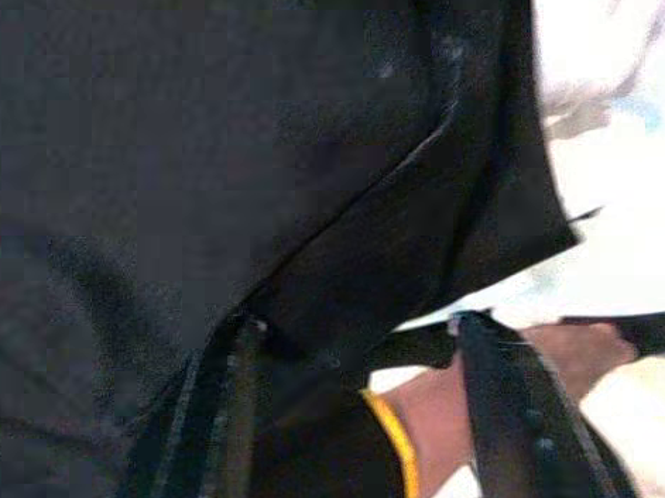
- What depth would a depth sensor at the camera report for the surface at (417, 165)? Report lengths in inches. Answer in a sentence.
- The camera is 3.8 inches from the surface at (417, 165).
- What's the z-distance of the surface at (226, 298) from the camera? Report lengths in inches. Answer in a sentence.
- I'd estimate 4.0 inches.
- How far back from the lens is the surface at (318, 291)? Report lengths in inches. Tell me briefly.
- Around 4.3 inches.
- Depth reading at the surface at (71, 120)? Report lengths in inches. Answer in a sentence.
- It's roughly 3.5 inches from the lens.
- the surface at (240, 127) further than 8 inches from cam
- No
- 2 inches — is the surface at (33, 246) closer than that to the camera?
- No
